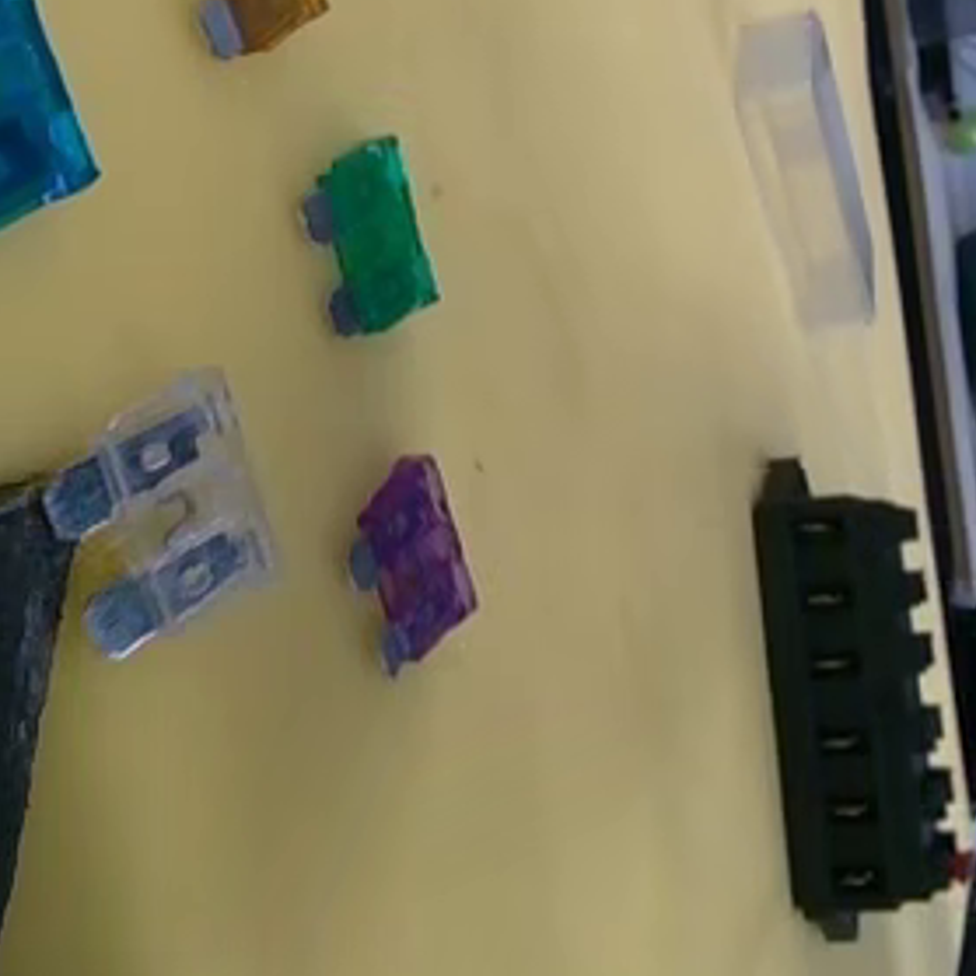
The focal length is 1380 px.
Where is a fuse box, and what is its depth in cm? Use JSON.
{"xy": [855, 697], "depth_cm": 29.6}
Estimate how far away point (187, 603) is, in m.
0.10
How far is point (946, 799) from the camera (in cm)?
30.2
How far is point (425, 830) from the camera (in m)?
0.14
